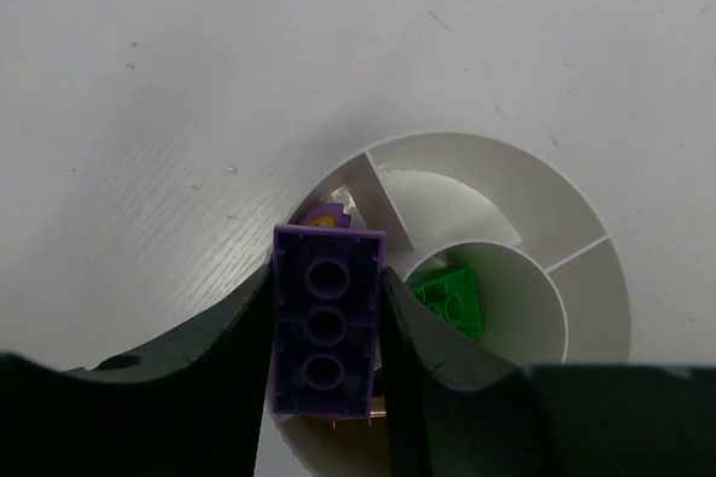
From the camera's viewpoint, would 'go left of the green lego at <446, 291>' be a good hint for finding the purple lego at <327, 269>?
yes
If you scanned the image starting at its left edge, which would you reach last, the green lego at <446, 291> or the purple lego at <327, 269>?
the green lego
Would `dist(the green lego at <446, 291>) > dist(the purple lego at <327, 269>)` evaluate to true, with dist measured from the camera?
yes
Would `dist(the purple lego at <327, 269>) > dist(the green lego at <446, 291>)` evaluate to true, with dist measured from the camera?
no
